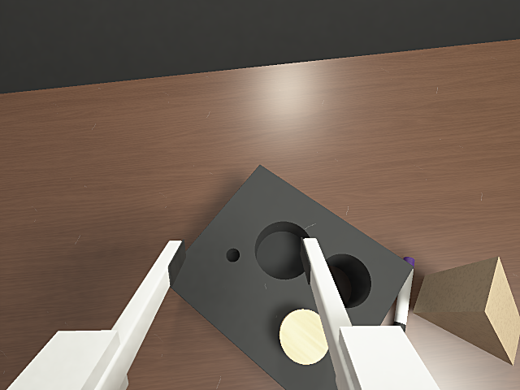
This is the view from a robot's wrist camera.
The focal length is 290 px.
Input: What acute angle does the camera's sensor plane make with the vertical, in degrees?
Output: 68°.
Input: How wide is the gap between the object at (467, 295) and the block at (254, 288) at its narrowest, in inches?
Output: 1.3 inches.
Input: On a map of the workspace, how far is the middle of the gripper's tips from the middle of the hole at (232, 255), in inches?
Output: 0.9 inches.
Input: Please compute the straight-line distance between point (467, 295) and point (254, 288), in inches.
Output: 6.2 inches.
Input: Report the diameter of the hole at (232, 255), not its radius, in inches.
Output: 0.5 inches.
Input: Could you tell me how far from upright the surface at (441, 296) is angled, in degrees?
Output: 0°.
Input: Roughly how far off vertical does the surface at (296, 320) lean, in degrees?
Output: 90°.
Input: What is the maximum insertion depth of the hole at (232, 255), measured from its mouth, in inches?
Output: 0.6 inches.
